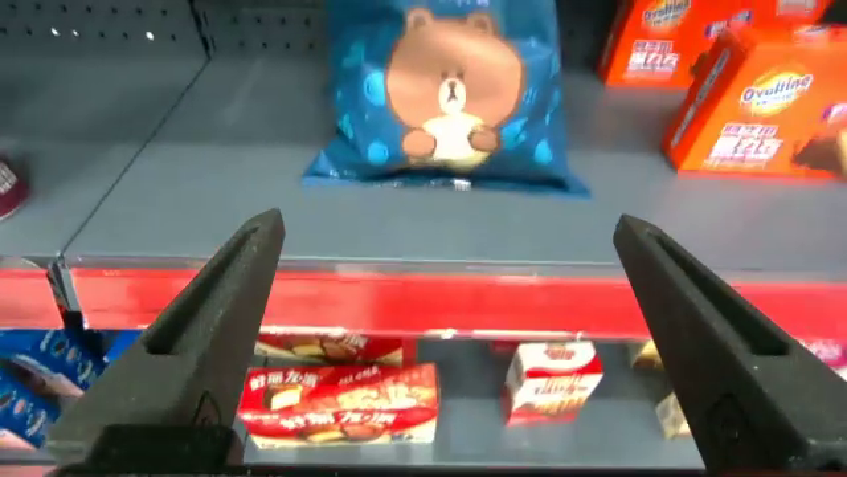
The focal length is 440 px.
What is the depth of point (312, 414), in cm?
53.5
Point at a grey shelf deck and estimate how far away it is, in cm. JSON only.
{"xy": [216, 171], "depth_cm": 33.1}
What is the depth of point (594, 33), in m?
0.475
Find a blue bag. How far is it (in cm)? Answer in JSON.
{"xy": [445, 80], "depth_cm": 28.2}
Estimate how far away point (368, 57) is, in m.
0.282
